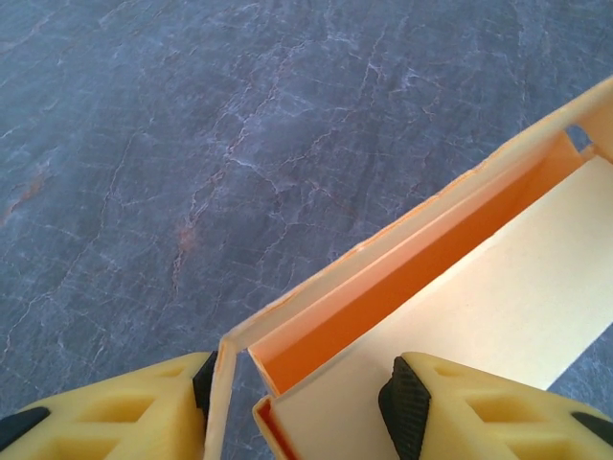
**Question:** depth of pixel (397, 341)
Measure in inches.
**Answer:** About 3.8 in.

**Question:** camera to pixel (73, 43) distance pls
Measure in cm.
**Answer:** About 28.3 cm.

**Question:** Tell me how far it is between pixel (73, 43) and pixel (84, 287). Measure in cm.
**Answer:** About 20.0 cm.

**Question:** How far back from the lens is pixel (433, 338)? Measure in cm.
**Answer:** About 9.8 cm.

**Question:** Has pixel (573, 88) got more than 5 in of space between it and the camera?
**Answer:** Yes.

